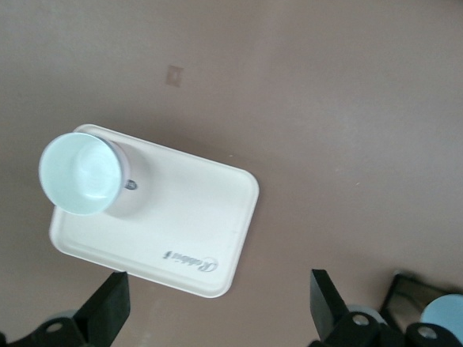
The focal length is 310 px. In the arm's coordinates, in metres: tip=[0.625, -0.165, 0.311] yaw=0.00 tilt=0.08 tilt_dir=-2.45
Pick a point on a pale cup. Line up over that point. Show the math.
Pale cup: pixel (80, 172)
Going straight down, the gripper lands at: (247, 172)
Offset right in the picture ≈ -0.260 m
Offset up in the picture ≈ 0.005 m
Picture right, in the arm's axes = (cos(yaw), sin(yaw)) = (cos(0.00), sin(0.00)) = (1.000, 0.000)
Picture up, in the arm's axes = (-sin(yaw), cos(yaw)) = (0.000, 1.000)
Move = offset right · picture right + offset up · picture up = -0.260 · (1.000, 0.000) + 0.005 · (0.000, 1.000) = (-0.260, 0.005) m
New position = tip + move = (0.625, -0.165) + (-0.260, 0.005) = (0.365, -0.160) m
Distance to move = √((-0.260)² + 0.005²) = 0.260 m
Lined up already (within 0.02 m)? 0.260 ≥ 0.02, so no
